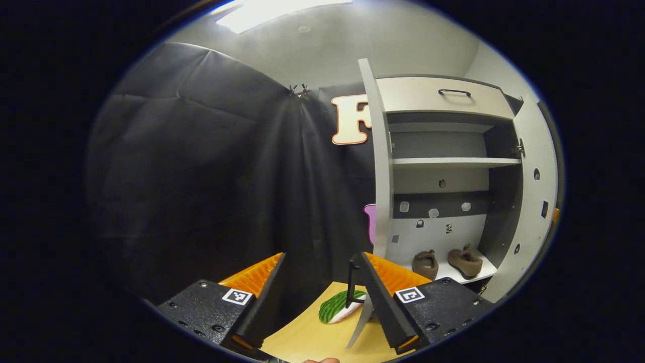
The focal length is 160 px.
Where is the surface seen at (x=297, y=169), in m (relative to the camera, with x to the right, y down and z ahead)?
(-0.103, -0.070, 0.660)

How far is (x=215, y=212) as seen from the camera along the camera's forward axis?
363mm

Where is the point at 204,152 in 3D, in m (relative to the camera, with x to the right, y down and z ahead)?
(-0.319, -0.099, 0.343)

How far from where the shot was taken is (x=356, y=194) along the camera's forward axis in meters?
0.68

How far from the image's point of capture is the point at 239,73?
42.7cm

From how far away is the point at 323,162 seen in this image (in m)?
0.71

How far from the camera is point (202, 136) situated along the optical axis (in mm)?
336

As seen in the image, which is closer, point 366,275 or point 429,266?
point 366,275

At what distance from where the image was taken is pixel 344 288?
63.1cm

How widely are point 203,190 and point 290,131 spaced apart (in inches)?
17.88

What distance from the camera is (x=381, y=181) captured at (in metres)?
0.17

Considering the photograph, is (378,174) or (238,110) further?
(238,110)

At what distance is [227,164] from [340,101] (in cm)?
58.5

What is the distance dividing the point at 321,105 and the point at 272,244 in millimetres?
732

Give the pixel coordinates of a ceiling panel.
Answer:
[272, 12]

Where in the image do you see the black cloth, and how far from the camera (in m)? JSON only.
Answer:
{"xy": [201, 166], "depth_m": 0.336}

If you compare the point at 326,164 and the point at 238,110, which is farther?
the point at 326,164

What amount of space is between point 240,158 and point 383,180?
1.420 feet

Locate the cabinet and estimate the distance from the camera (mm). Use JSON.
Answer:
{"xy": [443, 96], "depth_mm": 282}

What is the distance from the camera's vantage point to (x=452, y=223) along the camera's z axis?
1.666 ft
